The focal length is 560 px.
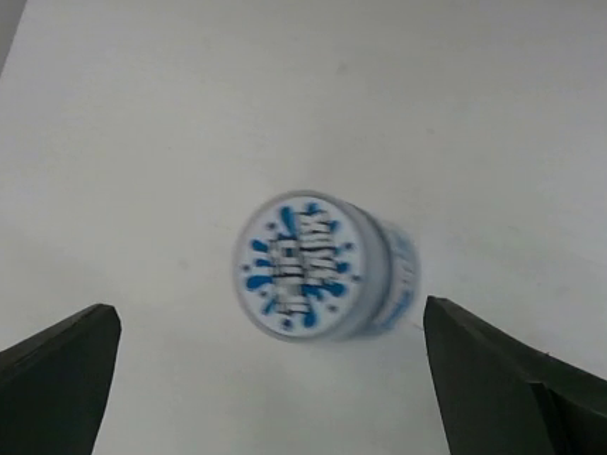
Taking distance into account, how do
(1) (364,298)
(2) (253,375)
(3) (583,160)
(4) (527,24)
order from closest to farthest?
(1) (364,298), (3) (583,160), (4) (527,24), (2) (253,375)

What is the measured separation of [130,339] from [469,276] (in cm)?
21.5

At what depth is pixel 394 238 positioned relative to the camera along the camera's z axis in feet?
0.893

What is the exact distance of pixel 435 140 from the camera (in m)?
0.285

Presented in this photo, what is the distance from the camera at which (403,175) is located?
0.289m

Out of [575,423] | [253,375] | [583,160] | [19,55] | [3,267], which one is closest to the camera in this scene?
[575,423]

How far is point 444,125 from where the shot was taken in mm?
284

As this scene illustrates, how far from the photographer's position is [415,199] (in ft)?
0.934

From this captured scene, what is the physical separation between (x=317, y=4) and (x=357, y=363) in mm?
206

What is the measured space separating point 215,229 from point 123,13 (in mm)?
187

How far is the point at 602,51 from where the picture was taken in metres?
0.257

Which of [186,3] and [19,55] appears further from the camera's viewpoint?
[19,55]

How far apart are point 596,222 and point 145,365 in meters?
0.265

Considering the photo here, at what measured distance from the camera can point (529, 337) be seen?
25.1cm

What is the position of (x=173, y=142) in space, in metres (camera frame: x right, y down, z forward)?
(-0.085, -0.056, 0.363)

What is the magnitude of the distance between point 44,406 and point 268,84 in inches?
10.37

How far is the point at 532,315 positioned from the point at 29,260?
0.348 m

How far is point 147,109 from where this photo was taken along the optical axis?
37.9 centimetres

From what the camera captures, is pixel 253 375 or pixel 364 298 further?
pixel 253 375

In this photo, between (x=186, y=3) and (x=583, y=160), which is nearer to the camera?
(x=583, y=160)

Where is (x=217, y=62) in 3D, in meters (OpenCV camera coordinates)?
(-0.055, -0.105, 0.357)

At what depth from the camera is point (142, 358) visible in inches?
13.74

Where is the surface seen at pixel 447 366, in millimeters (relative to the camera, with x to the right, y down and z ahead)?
(34, 32, 130)
